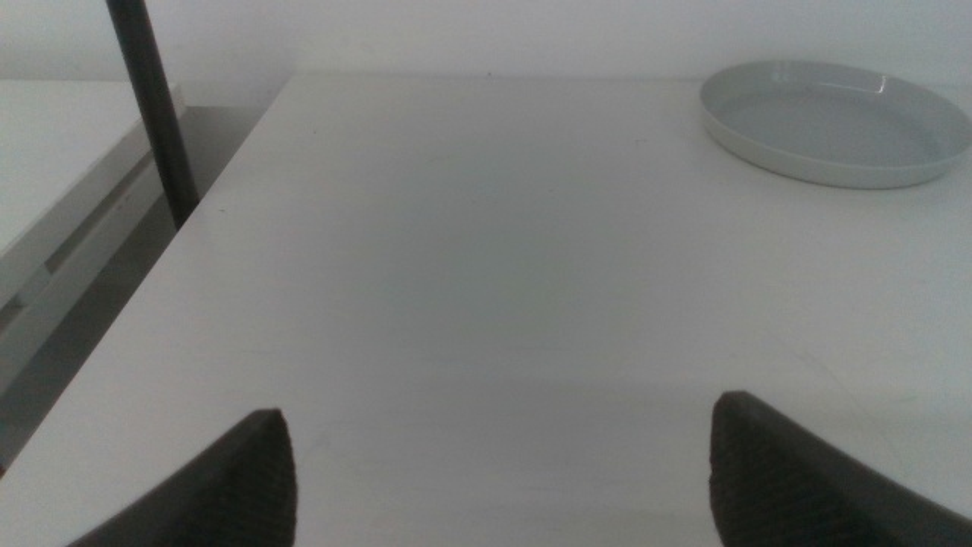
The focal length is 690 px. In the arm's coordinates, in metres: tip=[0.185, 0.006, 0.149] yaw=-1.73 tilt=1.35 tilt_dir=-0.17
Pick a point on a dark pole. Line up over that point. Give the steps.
Dark pole: pixel (170, 166)
Where the gripper would land: below the picture
Error right in the picture ≈ -0.189 m
Error up in the picture ≈ 0.301 m
Picture right, in the arm's axes = (cos(yaw), sin(yaw)) = (cos(-1.73), sin(-1.73)) = (-0.159, -0.987)
Picture up, in the arm's axes = (-sin(yaw), cos(yaw)) = (0.987, -0.159)
Move = error right * picture right + error up * picture up = -0.189 * (-0.159, -0.987) + 0.301 * (0.987, -0.159) = (0.327, 0.139) m
Goal = tip + move = (0.185, 0.006) + (0.327, 0.139) = (0.512, 0.145) m
Length of the move = sqrt(0.327^2 + 0.139^2) = 0.355 m
Lined up before the move (within 0.02 m)? 0.355 >= 0.02, so no
